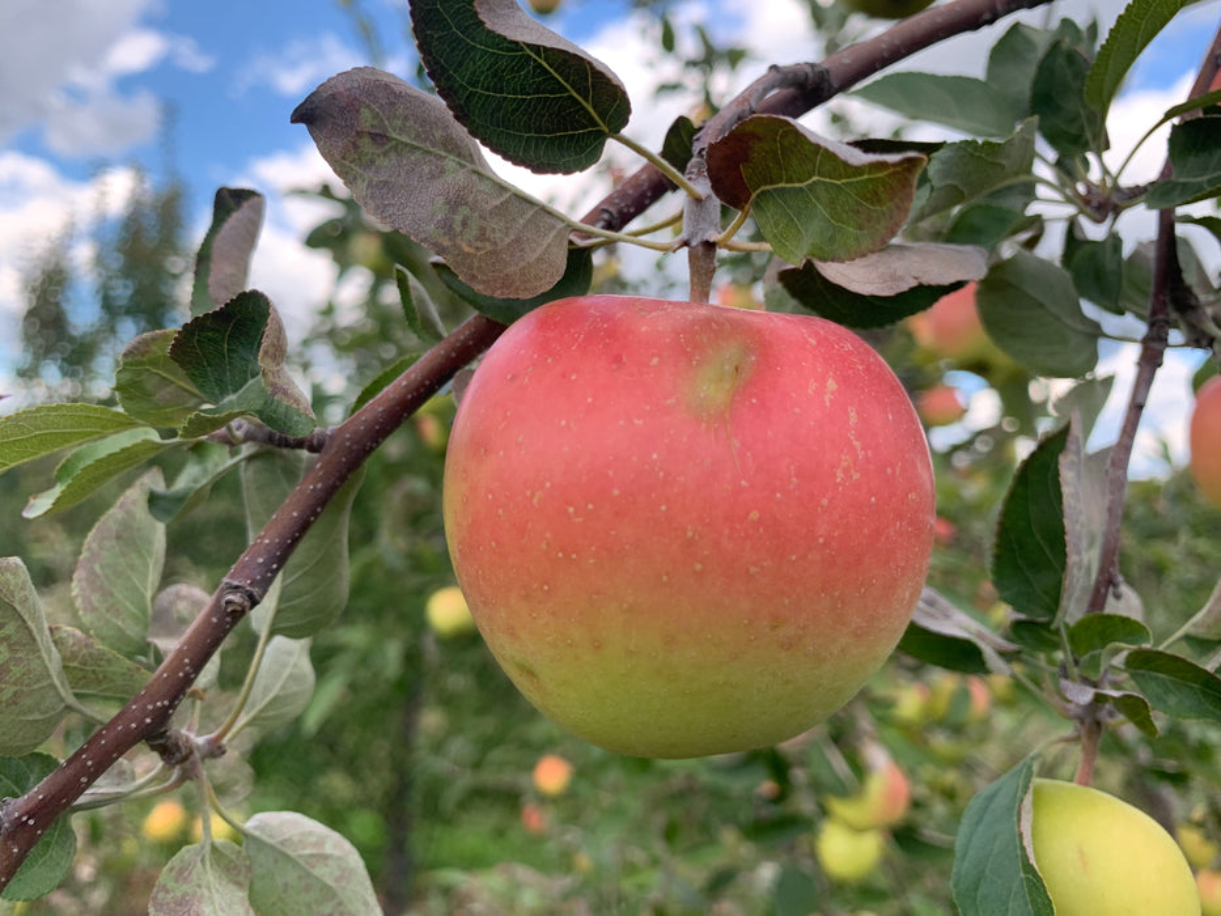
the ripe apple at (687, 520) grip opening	8.0 cm.
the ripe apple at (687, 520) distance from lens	20.8 cm.
